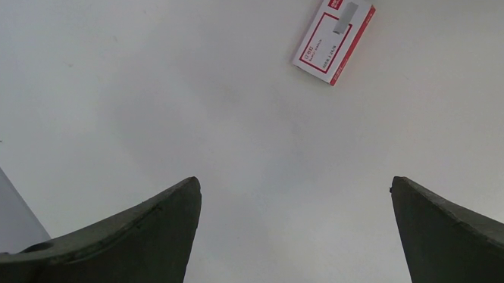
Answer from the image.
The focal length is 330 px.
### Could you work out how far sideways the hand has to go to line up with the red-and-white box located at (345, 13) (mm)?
right by 39 mm

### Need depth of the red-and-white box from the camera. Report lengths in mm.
257 mm

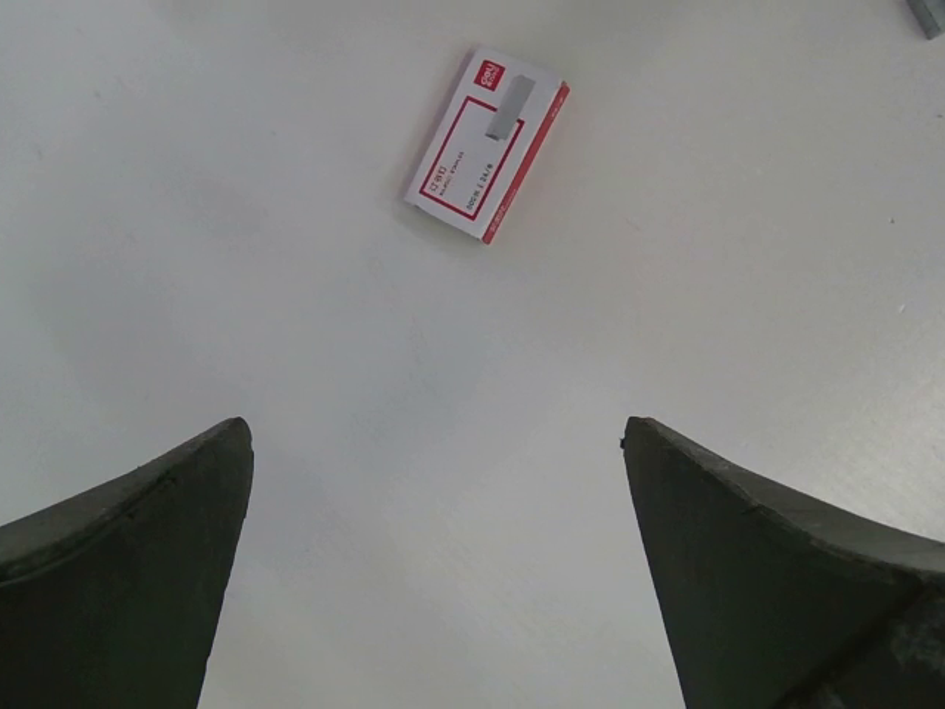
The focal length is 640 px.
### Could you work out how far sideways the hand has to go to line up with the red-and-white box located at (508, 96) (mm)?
right by 27 mm

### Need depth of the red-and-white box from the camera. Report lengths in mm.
249 mm

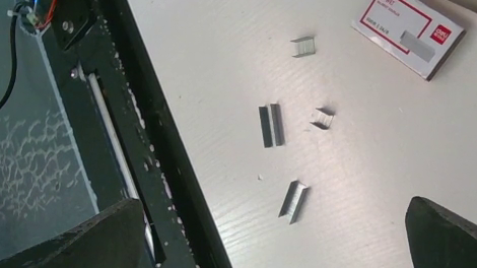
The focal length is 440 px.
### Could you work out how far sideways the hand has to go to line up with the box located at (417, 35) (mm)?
right by 92 mm

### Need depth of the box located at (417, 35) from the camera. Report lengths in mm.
284 mm

